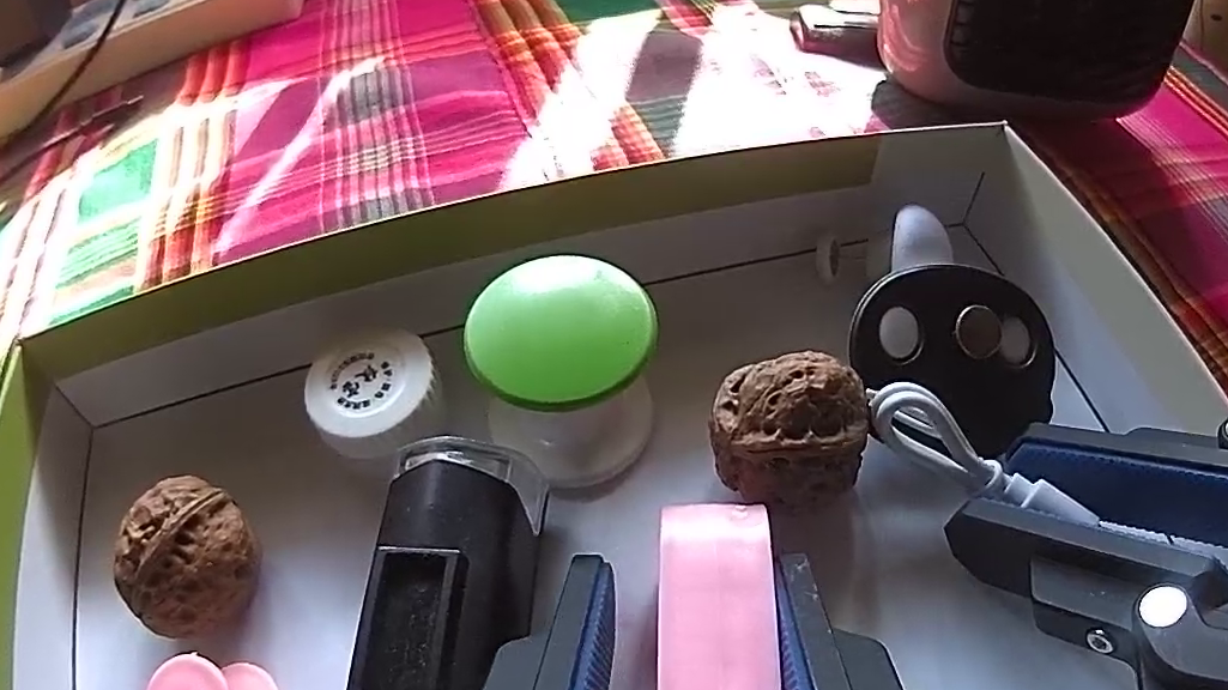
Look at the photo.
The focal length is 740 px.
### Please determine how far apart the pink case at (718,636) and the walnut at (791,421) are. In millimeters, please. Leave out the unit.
38

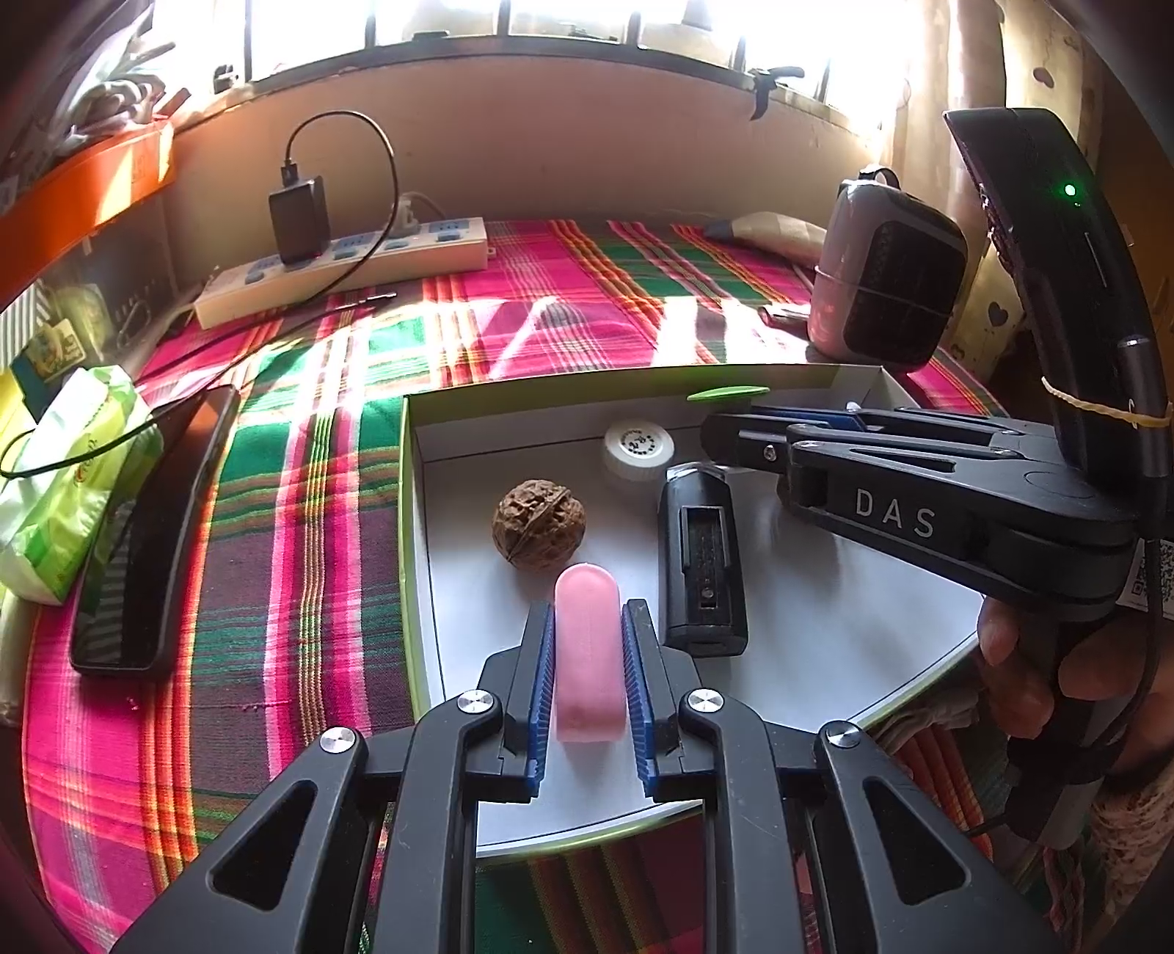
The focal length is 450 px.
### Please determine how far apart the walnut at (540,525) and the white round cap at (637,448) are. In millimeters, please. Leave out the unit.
51

